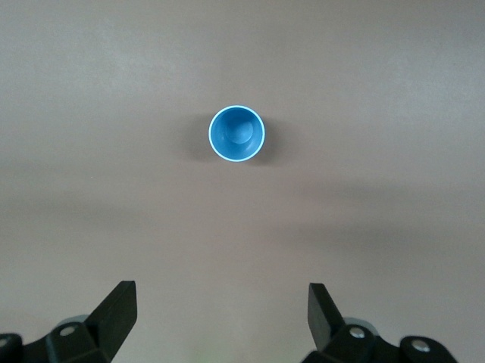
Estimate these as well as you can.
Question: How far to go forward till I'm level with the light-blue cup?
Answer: 14.2 in

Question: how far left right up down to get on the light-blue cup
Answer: 0.0 in right, 4.4 in up

